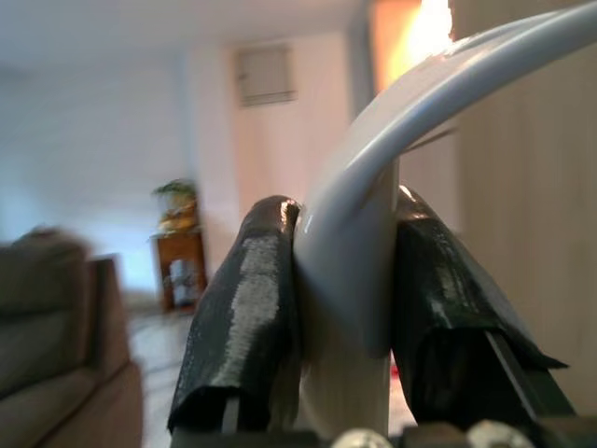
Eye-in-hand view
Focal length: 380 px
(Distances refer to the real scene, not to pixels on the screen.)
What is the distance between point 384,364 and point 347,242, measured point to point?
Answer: 3.2 cm or so.
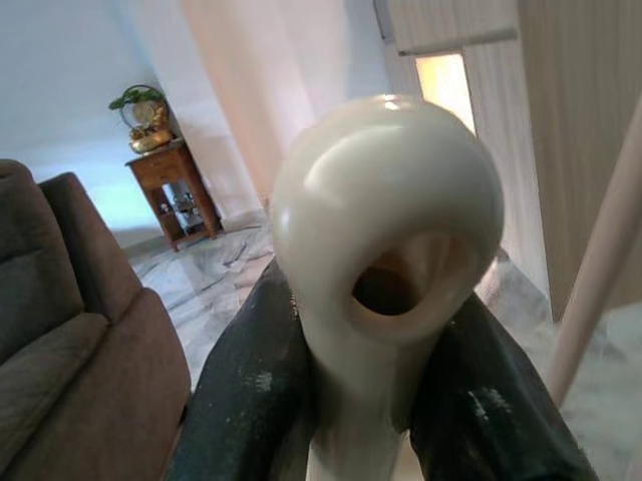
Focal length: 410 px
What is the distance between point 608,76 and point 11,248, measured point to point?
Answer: 131.9 cm or so.
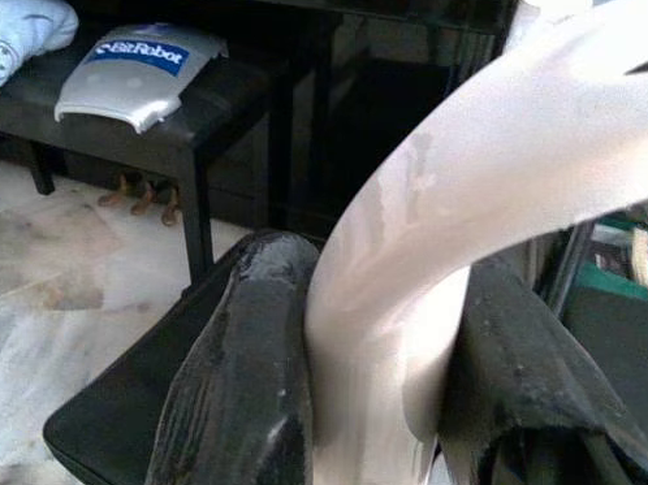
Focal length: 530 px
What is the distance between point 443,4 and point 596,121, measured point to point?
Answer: 55.6 cm or so.
